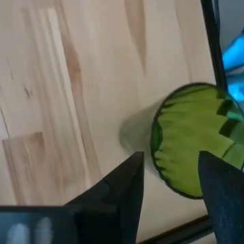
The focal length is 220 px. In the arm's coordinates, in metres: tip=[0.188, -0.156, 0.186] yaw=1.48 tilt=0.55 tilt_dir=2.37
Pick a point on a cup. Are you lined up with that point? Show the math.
Cup: at (200, 138)
Going straight down, the gripper lands at: (108, 148)
Error right in the image ≈ 0.055 m
Error up in the image ≈ 0.012 m
Image right, in the arm's axes = (cos(yaw), sin(yaw)) = (cos(1.48), sin(1.48)) = (0.091, 0.996)
Image up, in the arm's axes = (-sin(yaw), cos(yaw)) = (-0.996, 0.091)
Move = error right × image right + error up × image up = 0.055 × (0.091, 0.996) + 0.012 × (-0.996, 0.091) = (-0.007, 0.056) m
New position = tip + move = (0.188, -0.156) + (-0.007, 0.056) = (0.181, -0.100) m
Length of the move = √((-0.007)² + 0.056²) = 0.056 m
Lined up (within 0.02 m)? 0.056 ≥ 0.02, so no
